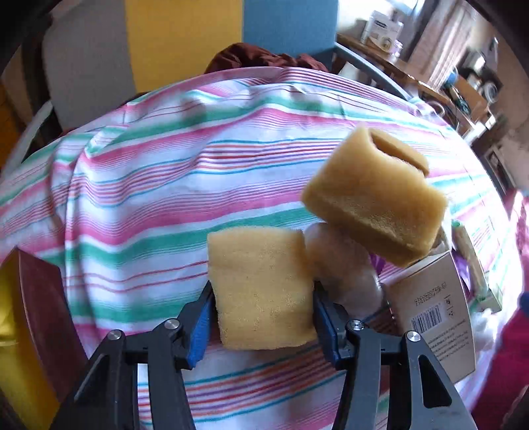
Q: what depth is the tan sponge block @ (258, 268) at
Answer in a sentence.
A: From the lens, the tan sponge block @ (258, 268) is about 10.3 centimetres away.
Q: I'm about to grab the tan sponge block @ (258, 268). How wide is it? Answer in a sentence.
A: The width of the tan sponge block @ (258, 268) is 5.2 centimetres.
